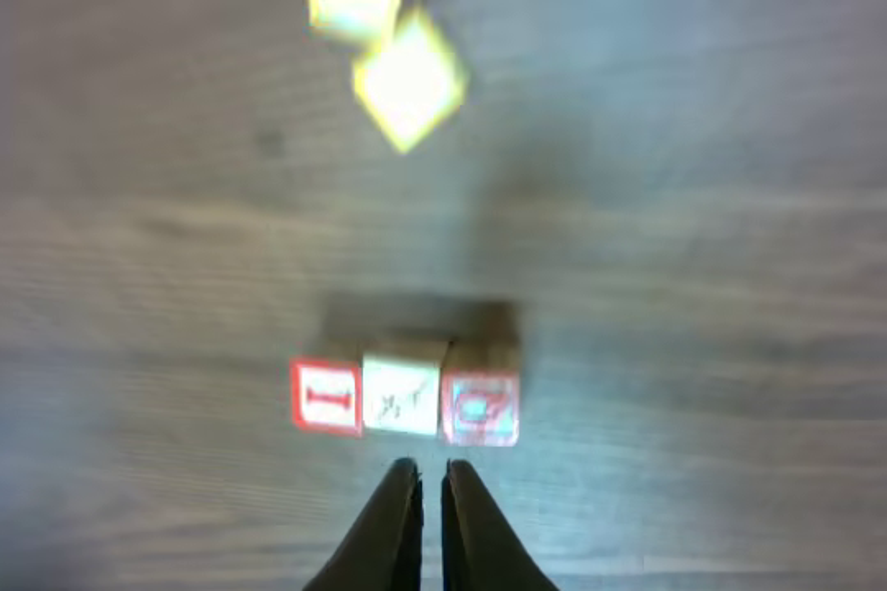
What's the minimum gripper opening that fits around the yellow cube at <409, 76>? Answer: Around 3.4 cm.
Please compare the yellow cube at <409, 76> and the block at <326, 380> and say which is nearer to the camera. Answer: The yellow cube.
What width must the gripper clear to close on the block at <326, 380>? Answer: Around 2.9 cm.
